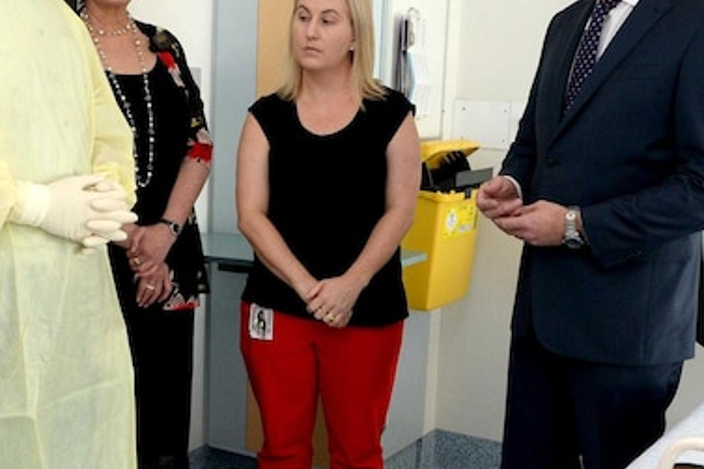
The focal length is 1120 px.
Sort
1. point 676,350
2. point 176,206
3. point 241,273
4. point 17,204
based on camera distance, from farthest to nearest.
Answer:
point 241,273
point 176,206
point 676,350
point 17,204

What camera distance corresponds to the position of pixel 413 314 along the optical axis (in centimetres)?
356

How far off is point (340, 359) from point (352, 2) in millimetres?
805

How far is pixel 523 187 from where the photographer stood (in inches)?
98.9

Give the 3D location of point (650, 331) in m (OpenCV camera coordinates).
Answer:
(0.57, 0.19, 2.20)

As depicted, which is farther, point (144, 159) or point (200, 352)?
point (200, 352)

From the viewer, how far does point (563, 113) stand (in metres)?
2.30

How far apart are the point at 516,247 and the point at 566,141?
1.40 meters

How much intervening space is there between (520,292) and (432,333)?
1.38 meters

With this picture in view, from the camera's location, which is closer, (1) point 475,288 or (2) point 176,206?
(2) point 176,206

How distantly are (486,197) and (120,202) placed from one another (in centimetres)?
75

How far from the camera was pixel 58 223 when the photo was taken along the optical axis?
1.96m

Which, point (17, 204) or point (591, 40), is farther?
point (591, 40)

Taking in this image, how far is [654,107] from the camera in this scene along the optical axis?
214cm

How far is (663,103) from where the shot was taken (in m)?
2.14

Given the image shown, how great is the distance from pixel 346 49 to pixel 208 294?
1.12 meters

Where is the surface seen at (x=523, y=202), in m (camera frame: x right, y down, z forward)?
(0.36, -0.07, 2.41)

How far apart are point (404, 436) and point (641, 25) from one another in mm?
1821

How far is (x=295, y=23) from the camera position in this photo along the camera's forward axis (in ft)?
8.32

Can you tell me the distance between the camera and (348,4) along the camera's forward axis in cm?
253

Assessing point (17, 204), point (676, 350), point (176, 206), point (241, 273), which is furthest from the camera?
point (241, 273)

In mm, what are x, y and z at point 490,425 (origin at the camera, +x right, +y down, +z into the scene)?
(457, 636, 3767)

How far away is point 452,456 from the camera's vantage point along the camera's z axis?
3.82 m
